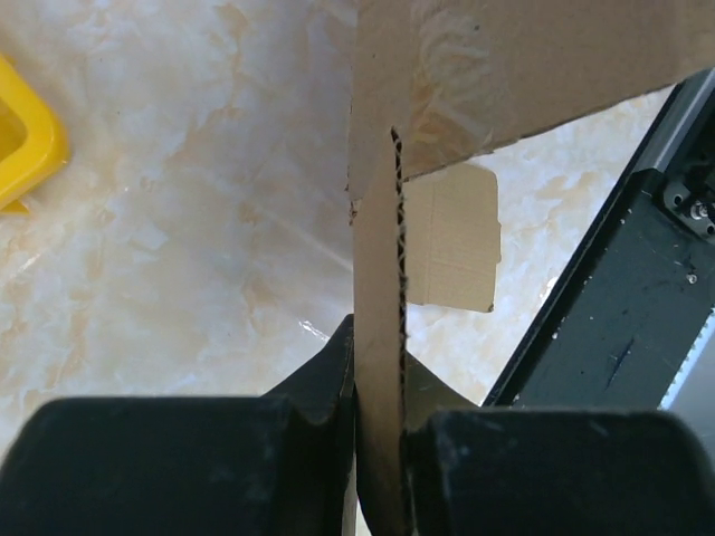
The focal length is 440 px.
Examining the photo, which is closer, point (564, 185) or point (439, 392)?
point (439, 392)

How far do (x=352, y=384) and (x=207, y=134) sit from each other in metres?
0.211

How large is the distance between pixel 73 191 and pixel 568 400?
35.5 centimetres

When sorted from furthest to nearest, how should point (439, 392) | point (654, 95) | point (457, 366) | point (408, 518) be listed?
point (654, 95) > point (457, 366) > point (439, 392) > point (408, 518)

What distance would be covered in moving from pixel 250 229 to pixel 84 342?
0.372 feet

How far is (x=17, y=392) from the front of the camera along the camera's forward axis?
240 millimetres

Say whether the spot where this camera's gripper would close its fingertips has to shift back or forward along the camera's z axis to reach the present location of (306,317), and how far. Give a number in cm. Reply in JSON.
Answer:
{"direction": "forward", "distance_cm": 12.7}

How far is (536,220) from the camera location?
0.312 meters

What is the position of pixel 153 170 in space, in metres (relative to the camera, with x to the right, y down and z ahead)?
(-0.120, -0.056, 0.248)

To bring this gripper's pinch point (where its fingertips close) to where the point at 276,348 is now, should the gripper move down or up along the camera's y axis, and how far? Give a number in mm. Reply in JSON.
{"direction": "down", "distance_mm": 31}

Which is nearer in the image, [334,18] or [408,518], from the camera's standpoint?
[408,518]

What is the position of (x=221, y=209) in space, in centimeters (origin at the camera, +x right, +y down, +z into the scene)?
(-8.4, -3.5, 25.8)

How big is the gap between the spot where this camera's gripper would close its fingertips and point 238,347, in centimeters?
14.4

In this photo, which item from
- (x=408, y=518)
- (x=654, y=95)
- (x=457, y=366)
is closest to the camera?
(x=408, y=518)

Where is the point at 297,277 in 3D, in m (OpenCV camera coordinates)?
(-0.041, 0.005, 0.273)

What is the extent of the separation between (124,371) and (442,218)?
0.218 metres

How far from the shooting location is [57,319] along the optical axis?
242 millimetres

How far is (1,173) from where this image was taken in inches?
6.99

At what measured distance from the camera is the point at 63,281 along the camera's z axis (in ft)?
0.790

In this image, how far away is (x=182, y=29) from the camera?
0.245m

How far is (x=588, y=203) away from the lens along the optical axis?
321mm

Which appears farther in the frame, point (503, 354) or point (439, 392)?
point (503, 354)

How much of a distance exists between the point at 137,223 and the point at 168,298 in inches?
1.82

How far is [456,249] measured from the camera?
0.297 metres

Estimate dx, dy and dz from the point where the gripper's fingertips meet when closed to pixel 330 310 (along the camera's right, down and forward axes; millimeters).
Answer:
(-22, 8, 130)

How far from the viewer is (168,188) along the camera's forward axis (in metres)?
0.250

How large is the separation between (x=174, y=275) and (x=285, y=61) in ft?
0.470
